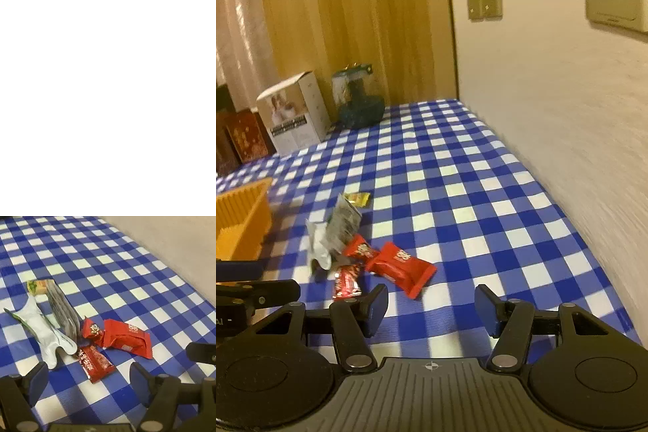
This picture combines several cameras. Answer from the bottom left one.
How far should the jaws open to grab the large red packet at [125, 338]? No need to be exact. Tell me briefly.
That'd be about 0.04 m.
What's the real length of the small red bar at [93, 363], longest dimension? No need to be exact. Tell me briefly.
It's about 0.05 m long.
Give me the width of the small red bar at [93, 363], please. No need to be exact. Tell me briefly.
Looks like 0.03 m.
How far from the camera would you say the grey sachet at [64, 311] is? No need to be exact. Tell me briefly.
Roughly 0.25 m.
How far is the large red packet at [125, 338] from me, looking through this camera? No need to be exact. Tell me briefly.
0.26 m from the camera.
